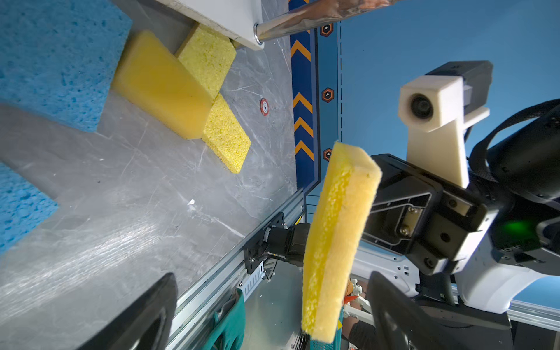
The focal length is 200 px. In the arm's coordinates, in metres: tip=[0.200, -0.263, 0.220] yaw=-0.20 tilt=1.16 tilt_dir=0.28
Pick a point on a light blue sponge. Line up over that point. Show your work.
Light blue sponge: at (63, 39)
Where the gripper would land: (72, 227)
Error right in the picture ≈ -0.009 m
Error up in the picture ≈ 0.153 m
Picture right, in the arm's axes = (cos(yaw), sin(yaw)) = (cos(-0.20), sin(-0.20)) = (0.980, -0.199)
Picture up, in the arm's axes = (-sin(yaw), cos(yaw)) = (0.199, 0.980)
Move = error right × picture right + error up × picture up = -0.009 × (0.980, -0.199) + 0.153 × (0.199, 0.980) = (0.022, 0.152) m
New position = tip + move = (0.200, -0.263) + (0.022, 0.152) = (0.222, -0.111) m
Length of the move = √(0.022² + 0.152²) = 0.154 m
Lined up to begin with (within 0.02 m)? 0.154 ≥ 0.02, so no
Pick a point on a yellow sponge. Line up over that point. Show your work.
Yellow sponge: at (224, 136)
Where the gripper would land: (72, 227)
Error right in the picture ≈ 0.193 m
Error up in the picture ≈ 0.102 m
Picture right, in the arm's axes = (cos(yaw), sin(yaw)) = (cos(-0.20), sin(-0.20)) = (0.980, -0.199)
Picture up, in the arm's axes = (-sin(yaw), cos(yaw)) = (0.199, 0.980)
Move = error right × picture right + error up × picture up = 0.193 × (0.980, -0.199) + 0.102 × (0.199, 0.980) = (0.209, 0.062) m
New position = tip + move = (0.200, -0.263) + (0.209, 0.062) = (0.409, -0.201) m
Length of the move = √(0.209² + 0.062²) = 0.218 m
Lined up to begin with (within 0.02 m)? 0.218 ≥ 0.02, so no
